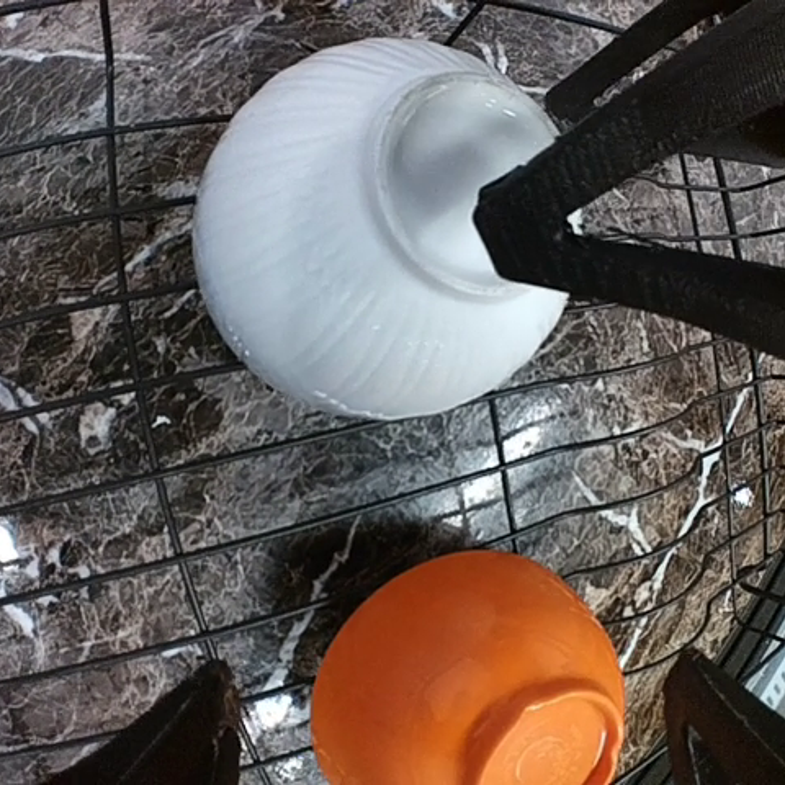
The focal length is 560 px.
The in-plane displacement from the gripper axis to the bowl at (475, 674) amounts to 7mm right and 42mm down.
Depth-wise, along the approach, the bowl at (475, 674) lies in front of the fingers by 36mm.
